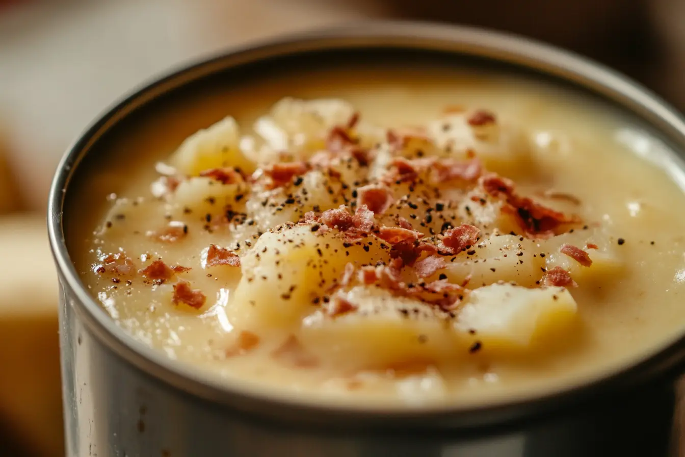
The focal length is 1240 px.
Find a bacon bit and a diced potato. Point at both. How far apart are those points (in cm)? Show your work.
Bacon bit: at (525, 207), depth ≈ 15.6 cm
Diced potato: at (293, 275), depth ≈ 13.8 cm
Gap across the image ≈ 2.9 cm
Depth gap = 15.6 − 13.8 = 1.8 cm
Distance = √(gap across the image² + depth gap²) = √(2.9² + 1.8²) = 3.4 cm
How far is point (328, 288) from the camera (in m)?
0.138
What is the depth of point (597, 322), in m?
0.138
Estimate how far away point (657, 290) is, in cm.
14.4
